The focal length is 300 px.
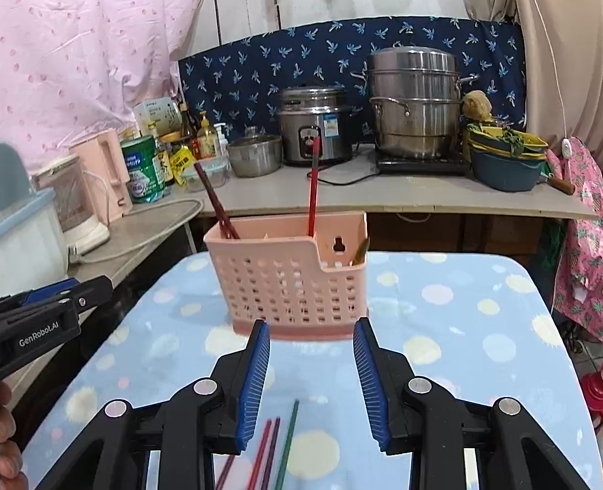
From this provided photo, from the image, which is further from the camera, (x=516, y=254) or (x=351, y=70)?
(x=351, y=70)

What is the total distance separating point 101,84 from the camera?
2.459 feet

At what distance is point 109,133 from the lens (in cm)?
62.6

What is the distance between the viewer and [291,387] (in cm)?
31.6

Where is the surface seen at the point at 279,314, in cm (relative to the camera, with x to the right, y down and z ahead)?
(-2.8, 8.6, 37.2)

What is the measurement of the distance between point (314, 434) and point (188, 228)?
2.136ft

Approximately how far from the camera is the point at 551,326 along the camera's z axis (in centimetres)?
30.7

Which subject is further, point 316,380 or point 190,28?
point 190,28

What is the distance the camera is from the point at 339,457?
234mm

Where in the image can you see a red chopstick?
[313,189]

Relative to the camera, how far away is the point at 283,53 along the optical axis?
1034 millimetres

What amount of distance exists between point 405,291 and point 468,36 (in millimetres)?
1069

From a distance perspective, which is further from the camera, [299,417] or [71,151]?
[71,151]

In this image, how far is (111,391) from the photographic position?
32.1 centimetres

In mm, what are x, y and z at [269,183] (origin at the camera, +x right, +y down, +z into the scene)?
(-95, -182, 885)

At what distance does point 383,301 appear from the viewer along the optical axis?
16.71 inches

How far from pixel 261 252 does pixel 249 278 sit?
4.3 centimetres

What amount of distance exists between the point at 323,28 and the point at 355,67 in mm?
202

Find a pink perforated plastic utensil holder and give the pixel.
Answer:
(289, 278)
